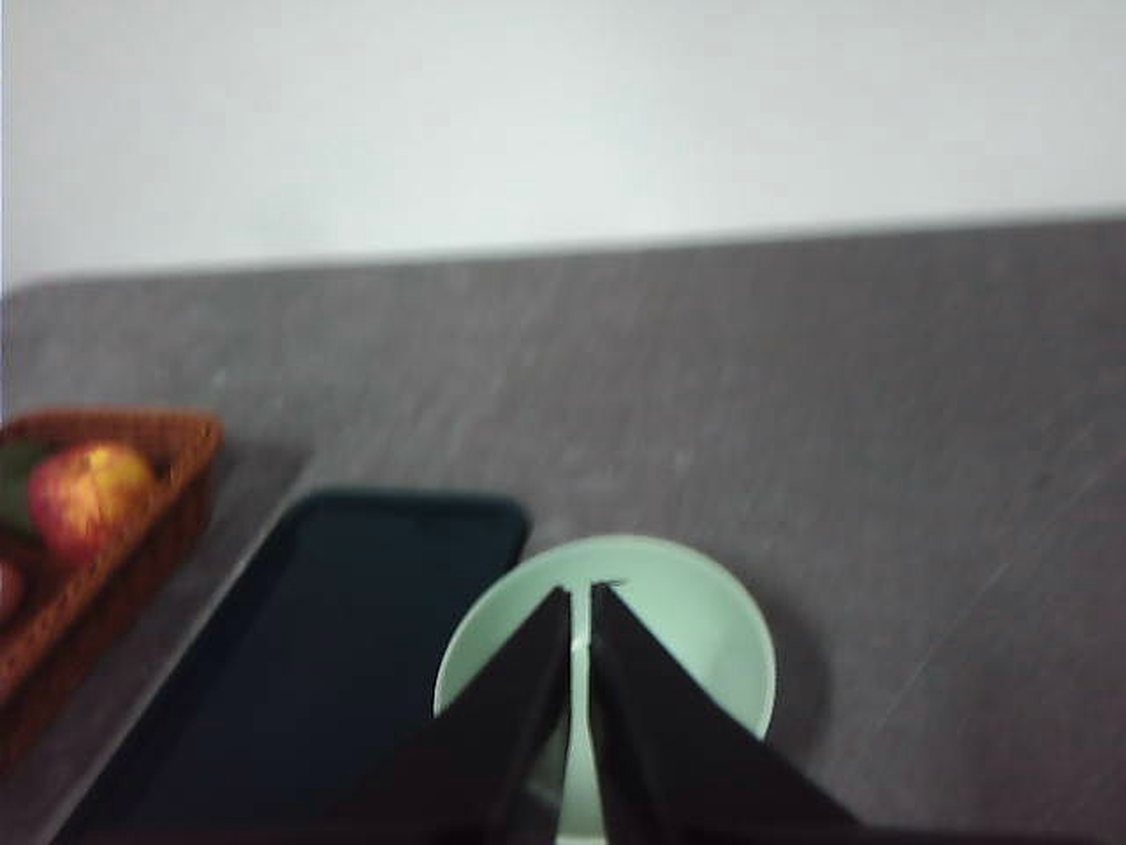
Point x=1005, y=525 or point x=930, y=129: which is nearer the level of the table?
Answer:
point x=1005, y=525
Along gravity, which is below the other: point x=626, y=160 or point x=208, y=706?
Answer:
point x=208, y=706
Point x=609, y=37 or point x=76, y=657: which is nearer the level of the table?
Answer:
point x=76, y=657
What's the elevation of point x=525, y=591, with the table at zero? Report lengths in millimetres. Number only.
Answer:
46
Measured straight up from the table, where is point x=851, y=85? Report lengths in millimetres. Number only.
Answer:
117
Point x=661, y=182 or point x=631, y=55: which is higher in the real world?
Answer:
point x=631, y=55
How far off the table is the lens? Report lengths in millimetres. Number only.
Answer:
325
